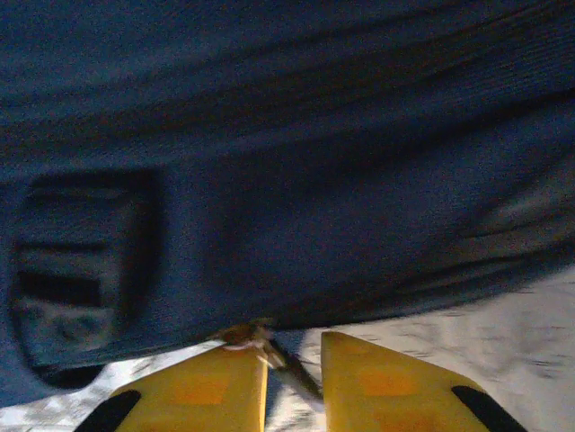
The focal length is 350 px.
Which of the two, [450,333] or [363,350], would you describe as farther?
[450,333]

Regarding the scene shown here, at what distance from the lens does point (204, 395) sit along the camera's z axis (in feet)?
0.23

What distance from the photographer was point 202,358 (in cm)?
7.6

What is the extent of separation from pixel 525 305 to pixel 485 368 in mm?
26

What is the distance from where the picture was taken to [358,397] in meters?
0.06

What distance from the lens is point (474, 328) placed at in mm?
123

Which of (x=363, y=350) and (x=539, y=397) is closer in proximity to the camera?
(x=363, y=350)

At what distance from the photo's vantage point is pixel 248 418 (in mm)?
60

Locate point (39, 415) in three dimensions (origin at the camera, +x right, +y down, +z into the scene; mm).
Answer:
(-108, 86, 150)

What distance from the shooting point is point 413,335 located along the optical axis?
0.13 meters

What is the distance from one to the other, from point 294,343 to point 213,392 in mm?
57

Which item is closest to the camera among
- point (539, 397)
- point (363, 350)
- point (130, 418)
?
point (130, 418)

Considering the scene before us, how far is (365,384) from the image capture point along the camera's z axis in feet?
0.22

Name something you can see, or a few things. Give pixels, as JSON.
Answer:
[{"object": "backpack", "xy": [287, 135]}]

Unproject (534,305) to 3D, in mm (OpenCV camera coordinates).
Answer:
(85, 31, 121)

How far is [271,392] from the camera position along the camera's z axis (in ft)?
0.41
